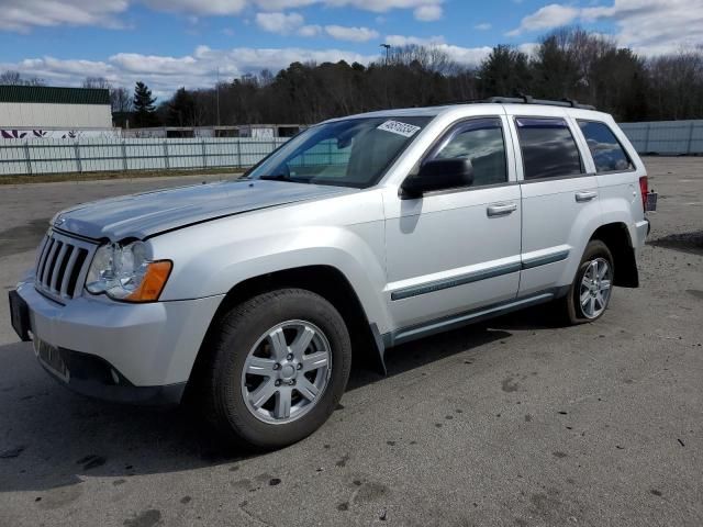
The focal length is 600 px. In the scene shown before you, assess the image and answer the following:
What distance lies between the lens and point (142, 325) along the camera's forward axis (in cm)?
269

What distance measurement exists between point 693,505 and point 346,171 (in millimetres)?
2551

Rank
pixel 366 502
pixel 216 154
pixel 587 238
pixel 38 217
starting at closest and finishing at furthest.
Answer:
pixel 366 502 → pixel 587 238 → pixel 38 217 → pixel 216 154

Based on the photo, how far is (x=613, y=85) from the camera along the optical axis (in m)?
68.6

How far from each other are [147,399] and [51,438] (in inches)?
39.1

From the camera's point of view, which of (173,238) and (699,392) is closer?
(173,238)

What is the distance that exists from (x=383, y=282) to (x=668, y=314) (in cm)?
339

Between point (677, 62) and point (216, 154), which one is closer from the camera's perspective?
point (216, 154)

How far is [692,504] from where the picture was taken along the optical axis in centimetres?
265

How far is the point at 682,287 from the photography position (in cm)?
648

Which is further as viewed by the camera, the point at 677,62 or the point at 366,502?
the point at 677,62

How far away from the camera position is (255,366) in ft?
9.92

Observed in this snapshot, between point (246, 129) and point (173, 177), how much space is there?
1186 inches

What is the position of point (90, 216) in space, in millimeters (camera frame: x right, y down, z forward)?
(-1420, -254, 3287)

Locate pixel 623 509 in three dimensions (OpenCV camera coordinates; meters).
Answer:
(1.18, 1.07, 2.63)

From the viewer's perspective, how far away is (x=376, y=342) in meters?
3.47

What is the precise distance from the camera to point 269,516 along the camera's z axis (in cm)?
263

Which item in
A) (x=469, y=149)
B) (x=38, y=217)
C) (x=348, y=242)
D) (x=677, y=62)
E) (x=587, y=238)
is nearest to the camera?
(x=348, y=242)

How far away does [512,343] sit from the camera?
4.81m

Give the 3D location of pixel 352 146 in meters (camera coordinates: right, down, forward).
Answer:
(0.00, -0.80, 4.12)

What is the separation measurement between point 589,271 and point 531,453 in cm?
240

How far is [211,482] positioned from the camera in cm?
290

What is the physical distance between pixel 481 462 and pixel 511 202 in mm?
1850
